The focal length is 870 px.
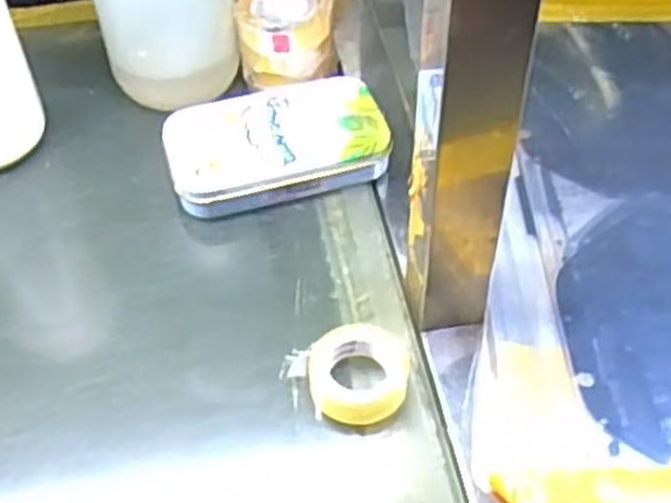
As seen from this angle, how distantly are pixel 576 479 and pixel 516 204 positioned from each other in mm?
144

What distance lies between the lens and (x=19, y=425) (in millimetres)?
355

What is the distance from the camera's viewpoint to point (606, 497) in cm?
33.0

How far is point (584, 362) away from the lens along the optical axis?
365mm

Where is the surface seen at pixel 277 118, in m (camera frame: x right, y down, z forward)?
(-0.029, -0.067, 0.441)

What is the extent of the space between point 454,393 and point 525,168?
0.450ft

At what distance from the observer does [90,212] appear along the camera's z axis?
43.4 cm

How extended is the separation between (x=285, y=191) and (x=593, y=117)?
17.3 cm

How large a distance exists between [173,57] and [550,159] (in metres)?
0.200

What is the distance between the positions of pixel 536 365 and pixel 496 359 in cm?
1.6

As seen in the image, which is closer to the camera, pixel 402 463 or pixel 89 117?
pixel 402 463

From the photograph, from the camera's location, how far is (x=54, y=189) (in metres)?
0.446

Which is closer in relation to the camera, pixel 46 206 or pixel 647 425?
pixel 647 425

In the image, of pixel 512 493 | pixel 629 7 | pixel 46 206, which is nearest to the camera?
pixel 512 493

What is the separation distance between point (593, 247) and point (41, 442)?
258 millimetres

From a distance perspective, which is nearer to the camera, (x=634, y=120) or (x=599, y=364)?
(x=599, y=364)

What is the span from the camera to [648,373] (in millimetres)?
362

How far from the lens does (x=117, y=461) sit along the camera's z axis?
1.148ft

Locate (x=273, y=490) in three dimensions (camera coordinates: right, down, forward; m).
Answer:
(-0.025, 0.096, 0.348)

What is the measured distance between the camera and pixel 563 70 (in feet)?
1.634

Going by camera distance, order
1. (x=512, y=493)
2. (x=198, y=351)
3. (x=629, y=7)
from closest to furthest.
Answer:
(x=512, y=493), (x=198, y=351), (x=629, y=7)

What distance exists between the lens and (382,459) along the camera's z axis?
349 millimetres

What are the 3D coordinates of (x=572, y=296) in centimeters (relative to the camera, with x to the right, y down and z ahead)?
(10.5, 2.0, 38.9)
